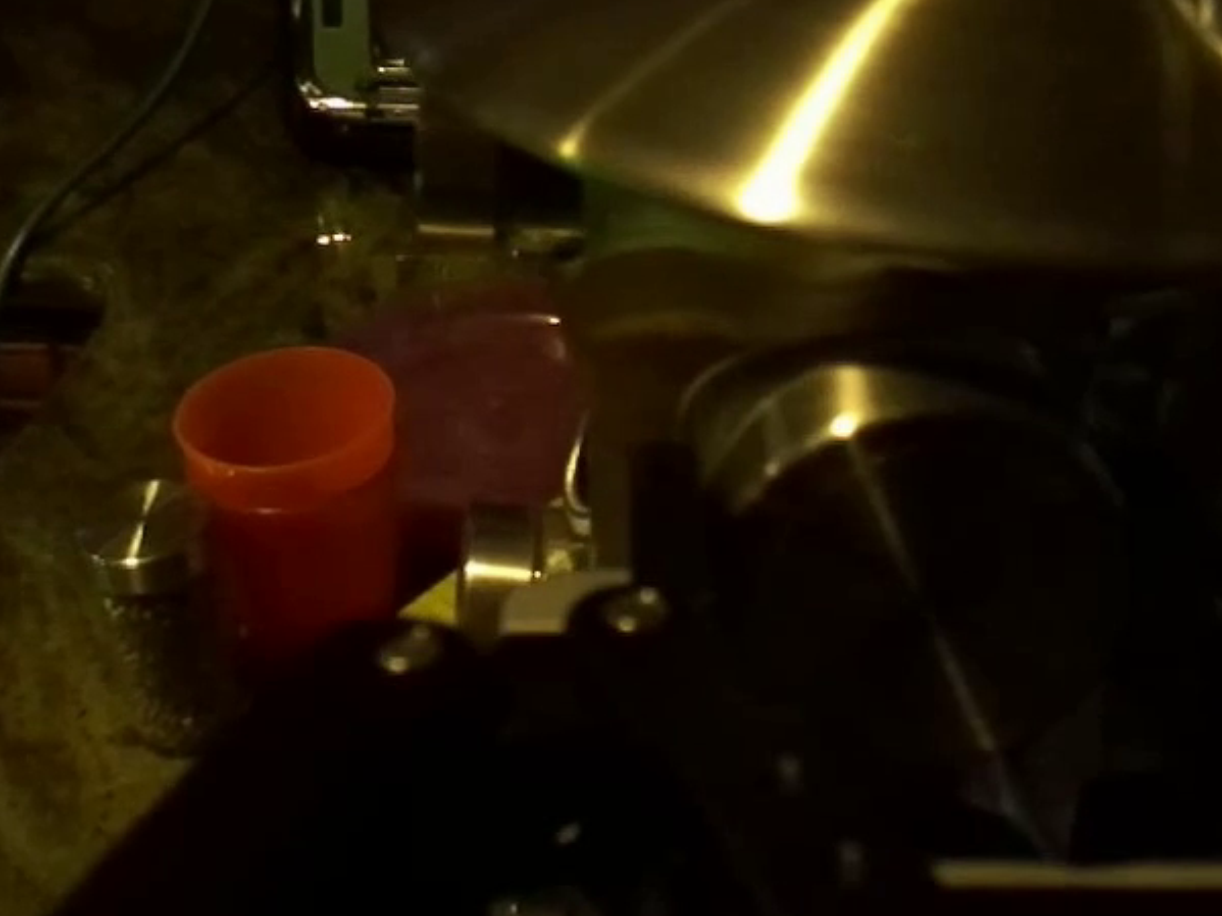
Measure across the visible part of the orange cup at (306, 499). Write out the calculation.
Physical size ~ 6.5 cm
Edge pixels: (209, 526), (394, 476)
Apparent size = sqrt((394 - 209)**2 + (526 - 476)**2) = 192 px
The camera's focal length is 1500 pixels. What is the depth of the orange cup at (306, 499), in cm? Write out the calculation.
Depth = focal length * physical size / apparent size = 1500 * 6.5 / 192 = 50.8 cm
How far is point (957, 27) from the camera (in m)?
0.164
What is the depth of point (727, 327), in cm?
16.7
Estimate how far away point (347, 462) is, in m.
0.511
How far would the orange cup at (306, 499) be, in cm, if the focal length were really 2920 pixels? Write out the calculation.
Depth = focal length * physical size / apparent size = 2920 * 6.5 / 192 = 98.9 cm
